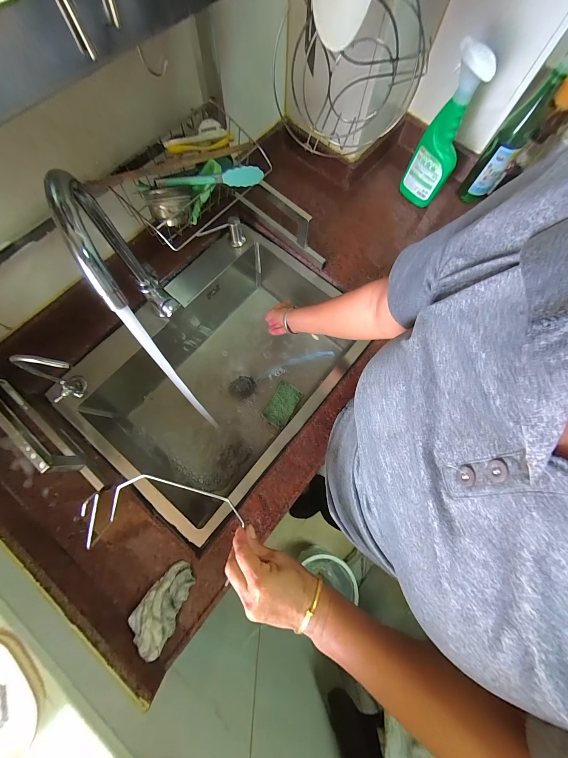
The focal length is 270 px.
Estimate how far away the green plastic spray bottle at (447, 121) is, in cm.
58.3
